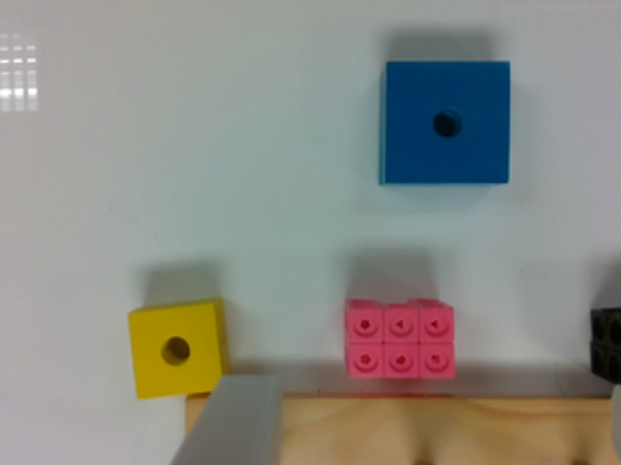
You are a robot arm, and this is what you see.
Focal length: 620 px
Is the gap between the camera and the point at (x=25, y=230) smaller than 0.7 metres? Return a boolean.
true
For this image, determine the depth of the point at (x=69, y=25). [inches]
about 14.8 inches
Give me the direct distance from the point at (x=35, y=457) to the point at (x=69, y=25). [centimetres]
about 26.3 centimetres
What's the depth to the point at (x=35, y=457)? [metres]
about 0.379 metres
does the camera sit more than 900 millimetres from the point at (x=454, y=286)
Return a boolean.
false
